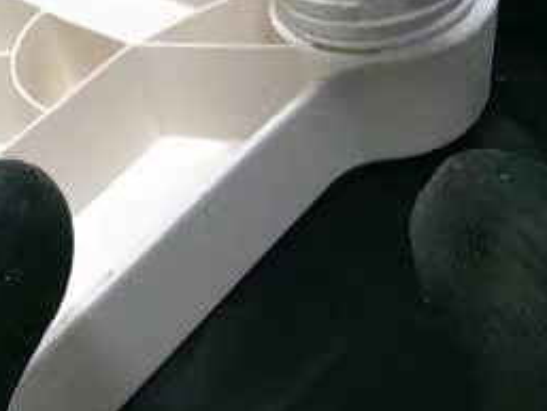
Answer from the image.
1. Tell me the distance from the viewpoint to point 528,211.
approximately 8.0cm
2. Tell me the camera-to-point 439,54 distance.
approximately 19.6cm
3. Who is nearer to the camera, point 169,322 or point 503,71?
point 169,322
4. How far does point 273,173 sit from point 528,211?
approximately 11.2cm
